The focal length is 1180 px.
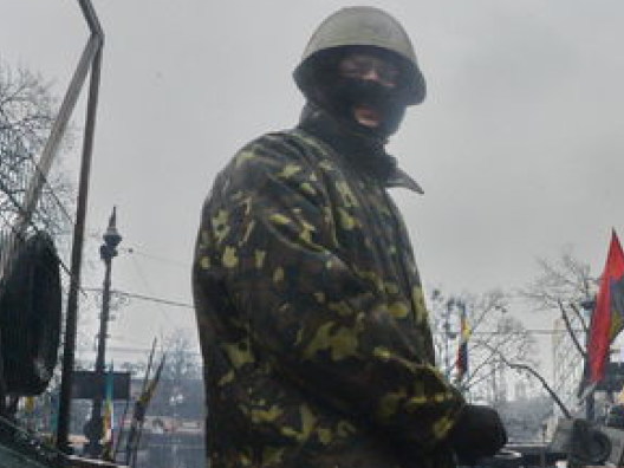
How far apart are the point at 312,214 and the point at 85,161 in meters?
3.90

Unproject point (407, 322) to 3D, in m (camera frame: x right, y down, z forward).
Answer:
(0.20, 0.19, 2.52)

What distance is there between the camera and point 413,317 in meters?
2.58

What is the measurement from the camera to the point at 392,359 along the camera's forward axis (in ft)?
7.44

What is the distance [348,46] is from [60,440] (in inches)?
132

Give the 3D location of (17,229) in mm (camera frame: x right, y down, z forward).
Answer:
(-1116, -10, 4741)

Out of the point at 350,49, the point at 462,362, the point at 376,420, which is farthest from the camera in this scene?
the point at 462,362

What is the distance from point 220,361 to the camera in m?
2.47

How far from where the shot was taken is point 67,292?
5759 millimetres

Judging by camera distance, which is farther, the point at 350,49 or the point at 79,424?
the point at 79,424

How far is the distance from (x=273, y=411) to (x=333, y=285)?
278mm

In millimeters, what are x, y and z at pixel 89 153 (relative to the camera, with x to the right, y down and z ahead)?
(-1107, -402, 6205)

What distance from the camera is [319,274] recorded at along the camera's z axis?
2310 millimetres

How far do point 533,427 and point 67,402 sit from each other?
7256 cm

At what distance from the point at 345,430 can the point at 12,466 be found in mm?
2314

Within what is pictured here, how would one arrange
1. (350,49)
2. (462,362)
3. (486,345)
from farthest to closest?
(486,345), (462,362), (350,49)

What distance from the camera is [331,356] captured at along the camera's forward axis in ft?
7.44

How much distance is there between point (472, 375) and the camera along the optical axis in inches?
2253

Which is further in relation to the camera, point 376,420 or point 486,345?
point 486,345

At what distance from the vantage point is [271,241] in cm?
239

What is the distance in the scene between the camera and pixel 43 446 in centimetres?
497

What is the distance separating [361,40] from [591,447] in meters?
20.0
